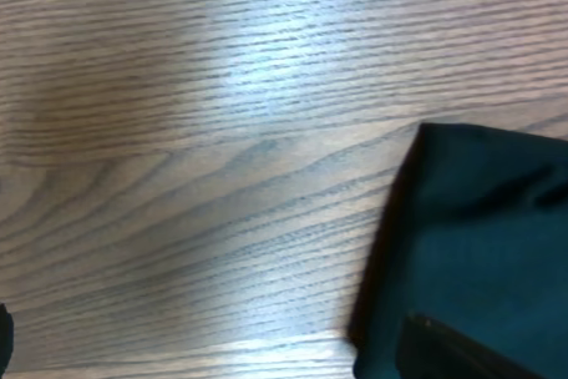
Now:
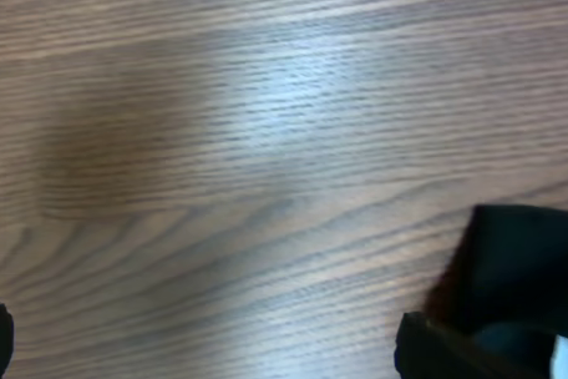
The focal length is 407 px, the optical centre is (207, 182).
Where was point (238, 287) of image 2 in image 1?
[220, 234]
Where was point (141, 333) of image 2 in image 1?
[121, 284]
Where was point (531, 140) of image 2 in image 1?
[524, 74]
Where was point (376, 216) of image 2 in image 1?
[363, 157]
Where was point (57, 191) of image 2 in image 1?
[26, 136]
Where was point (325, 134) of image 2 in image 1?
[310, 69]
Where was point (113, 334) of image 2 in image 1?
[93, 286]
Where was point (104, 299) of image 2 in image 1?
[81, 250]
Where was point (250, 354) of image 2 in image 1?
[234, 302]
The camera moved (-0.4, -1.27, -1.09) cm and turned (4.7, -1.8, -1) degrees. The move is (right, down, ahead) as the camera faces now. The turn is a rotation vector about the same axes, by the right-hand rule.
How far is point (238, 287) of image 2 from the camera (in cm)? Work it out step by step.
Match in image 1: (220, 234)
Lens distortion: small
With the camera's turn undone = (220, 234) rotated by (-4.7, 1.8, 1) degrees = (232, 269)
Parallax in y = 269 - 287 = -18 px
Pixels from centre = 269 - 182 = 87 px
Depth = (focal length * move down - pixels from centre * move ahead) / parallax = (407 * (-1.27) - 87 * (-1.09)) / (-18) = (-516.89 - (-94.83)) / (-18) = -422.06 / (-18) = 23.4 cm
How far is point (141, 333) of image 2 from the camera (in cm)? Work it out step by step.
Match in image 1: (121, 284)
Lens distortion: small
With the camera's turn undone = (121, 284) rotated by (-4.7, 1.8, 1) degrees = (130, 318)
Parallax in y = 318 - 333 = -15 px
Pixels from centre = 318 - 182 = 136 px
Depth = (focal length * move down - pixels from centre * move ahead) / parallax = (407 * (-1.27) - 136 * (-1.09)) / (-15) = (-516.89 - (-148.24)) / (-15) = -368.65 / (-15) = 24.6 cm
